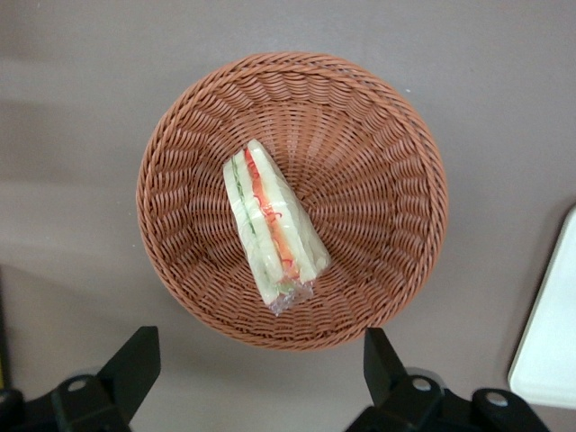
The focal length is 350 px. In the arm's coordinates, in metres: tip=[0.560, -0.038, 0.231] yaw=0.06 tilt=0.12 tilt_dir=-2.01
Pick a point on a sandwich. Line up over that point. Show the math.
Sandwich: at (269, 225)
Going straight down, the gripper lands at: (283, 245)
Offset right in the picture ≈ -0.012 m
Offset up in the picture ≈ 0.012 m
Picture right, in the arm's axes = (cos(yaw), sin(yaw)) = (cos(0.06), sin(0.06)) = (0.998, 0.060)
Picture up, in the arm's axes = (-sin(yaw), cos(yaw)) = (-0.060, 0.998)
Move = offset right × picture right + offset up × picture up = -0.012 × (0.998, 0.060) + 0.012 × (-0.060, 0.998) = (-0.013, 0.011) m
New position = tip + move = (0.560, -0.038) + (-0.013, 0.011) = (0.547, -0.027) m
Length of the move = √((-0.013)² + 0.011²) = 0.017 m
Already lined up (within 0.02 m)? 0.017 < 0.02, so yes
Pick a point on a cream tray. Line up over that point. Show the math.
Cream tray: at (553, 342)
Going straight down, the gripper lands at: (283, 245)
Offset right in the picture ≈ 0.313 m
Offset up in the picture ≈ -0.159 m
Picture right, in the arm's axes = (cos(yaw), sin(yaw)) = (cos(0.06), sin(0.06)) = (0.998, 0.060)
Picture up, in the arm's axes = (-sin(yaw), cos(yaw)) = (-0.060, 0.998)
Move = offset right × picture right + offset up × picture up = 0.313 × (0.998, 0.060) + (-0.159) × (-0.060, 0.998) = (0.322, -0.140) m
New position = tip + move = (0.560, -0.038) + (0.322, -0.140) = (0.882, -0.178) m
Length of the move = √(0.322² + (-0.140)²) = 0.351 m
Already lined up (within 0.02 m)? 0.351 ≥ 0.02, so no
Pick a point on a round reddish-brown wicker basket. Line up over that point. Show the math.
Round reddish-brown wicker basket: at (378, 135)
Going straight down, the gripper lands at: (283, 245)
Offset right in the picture ≈ 0.087 m
Offset up in the picture ≈ 0.082 m
Picture right, in the arm's axes = (cos(yaw), sin(yaw)) = (cos(0.06), sin(0.06)) = (0.998, 0.060)
Picture up, in the arm's axes = (-sin(yaw), cos(yaw)) = (-0.060, 0.998)
Move = offset right × picture right + offset up × picture up = 0.087 × (0.998, 0.060) + 0.082 × (-0.060, 0.998) = (0.082, 0.087) m
New position = tip + move = (0.560, -0.038) + (0.082, 0.087) = (0.642, 0.049) m
Length of the move = √(0.082² + 0.087²) = 0.120 m
Already lined up (within 0.02 m)? 0.120 ≥ 0.02, so no
